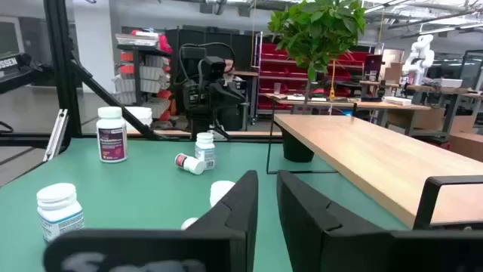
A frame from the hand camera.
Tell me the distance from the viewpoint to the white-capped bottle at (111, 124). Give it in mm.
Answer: About 557 mm
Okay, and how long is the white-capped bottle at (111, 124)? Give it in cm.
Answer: About 13.0 cm
